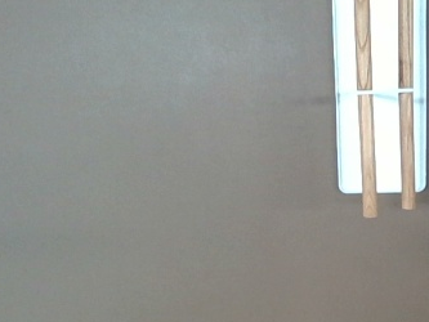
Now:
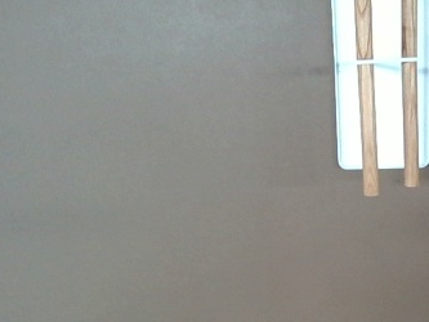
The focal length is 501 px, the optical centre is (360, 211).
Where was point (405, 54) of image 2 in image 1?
[402, 85]
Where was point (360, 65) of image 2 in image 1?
[360, 95]
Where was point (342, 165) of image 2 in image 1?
[342, 189]
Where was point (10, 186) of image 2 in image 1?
[24, 208]
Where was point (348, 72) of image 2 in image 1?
[349, 102]
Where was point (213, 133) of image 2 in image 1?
[219, 158]
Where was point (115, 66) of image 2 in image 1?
[128, 95]
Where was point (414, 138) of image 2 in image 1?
[410, 164]
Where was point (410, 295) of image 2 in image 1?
[407, 315]
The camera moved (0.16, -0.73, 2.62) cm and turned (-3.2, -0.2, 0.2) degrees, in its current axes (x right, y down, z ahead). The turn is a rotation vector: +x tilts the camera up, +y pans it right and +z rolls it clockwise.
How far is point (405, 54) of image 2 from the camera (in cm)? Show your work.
Same point in image 1: (402, 85)
Lens distortion: small
With the camera's turn undone = (402, 85) rotated by (3.2, 0.2, -0.2) degrees = (404, 55)
Disparity in x = 404 - 405 = -1 px, too small to triangulate
Depth by eye ≈ 45.4 cm
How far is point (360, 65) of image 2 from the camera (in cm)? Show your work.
Same point in image 1: (360, 95)
Lens distortion: small
With the camera's turn undone = (360, 95) rotated by (3.2, 0.2, -0.2) degrees = (361, 65)
Disparity in x = 361 - 360 = 1 px, too small to triangulate
Depth by eye ≈ 43.1 cm
